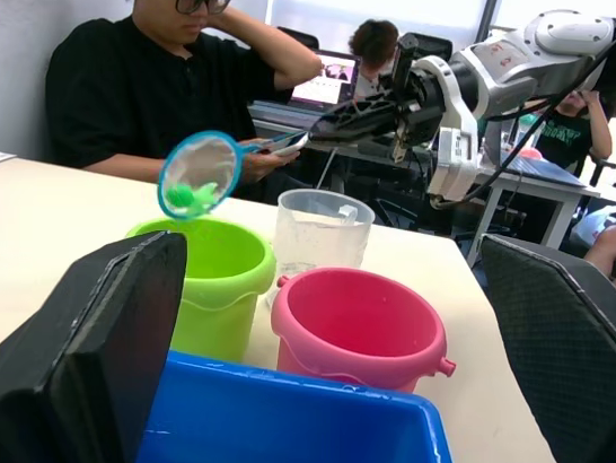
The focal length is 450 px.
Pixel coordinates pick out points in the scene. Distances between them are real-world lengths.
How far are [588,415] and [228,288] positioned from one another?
248 millimetres

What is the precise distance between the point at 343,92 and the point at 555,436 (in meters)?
1.324

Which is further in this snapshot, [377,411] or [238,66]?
[238,66]

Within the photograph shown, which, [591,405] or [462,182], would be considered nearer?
[591,405]

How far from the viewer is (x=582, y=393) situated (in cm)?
6.5

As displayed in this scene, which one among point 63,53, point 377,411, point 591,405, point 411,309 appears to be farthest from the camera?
point 63,53

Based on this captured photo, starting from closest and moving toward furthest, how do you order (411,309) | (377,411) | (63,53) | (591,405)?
(591,405) → (377,411) → (411,309) → (63,53)

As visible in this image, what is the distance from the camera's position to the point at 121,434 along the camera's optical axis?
0.066 metres

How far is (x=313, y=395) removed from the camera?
0.235 m

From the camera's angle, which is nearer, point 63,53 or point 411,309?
point 411,309

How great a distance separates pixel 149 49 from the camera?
0.905 m

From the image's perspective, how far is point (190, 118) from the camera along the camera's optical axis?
3.154 feet

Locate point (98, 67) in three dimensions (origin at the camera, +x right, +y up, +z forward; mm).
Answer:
(-403, 315, 846)

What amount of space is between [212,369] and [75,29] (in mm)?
875

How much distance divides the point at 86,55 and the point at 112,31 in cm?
7.9

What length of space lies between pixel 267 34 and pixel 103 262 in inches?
39.23

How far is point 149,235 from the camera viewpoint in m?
0.087

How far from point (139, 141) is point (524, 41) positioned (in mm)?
762

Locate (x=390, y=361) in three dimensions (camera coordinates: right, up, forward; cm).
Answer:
(4.7, -7.4, 25.0)

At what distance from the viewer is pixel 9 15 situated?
0.740 m

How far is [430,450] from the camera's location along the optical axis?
207mm

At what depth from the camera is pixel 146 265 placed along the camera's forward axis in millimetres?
74

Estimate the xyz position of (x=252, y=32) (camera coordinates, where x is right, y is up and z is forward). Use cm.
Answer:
(-12.4, 43.7, 96.0)
